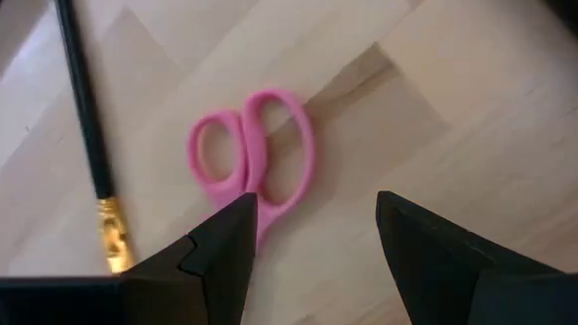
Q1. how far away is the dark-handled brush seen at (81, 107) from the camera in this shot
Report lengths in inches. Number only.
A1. 7

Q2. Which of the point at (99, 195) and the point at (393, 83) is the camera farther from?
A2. point at (99, 195)

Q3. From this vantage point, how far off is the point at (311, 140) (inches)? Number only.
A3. 6

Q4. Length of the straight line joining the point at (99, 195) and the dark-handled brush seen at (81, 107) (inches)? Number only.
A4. 2

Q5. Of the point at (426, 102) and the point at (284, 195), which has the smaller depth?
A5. point at (426, 102)

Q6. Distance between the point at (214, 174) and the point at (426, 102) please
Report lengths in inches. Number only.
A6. 4

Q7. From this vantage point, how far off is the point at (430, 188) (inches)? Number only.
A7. 5

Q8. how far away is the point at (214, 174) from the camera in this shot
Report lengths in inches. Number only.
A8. 6

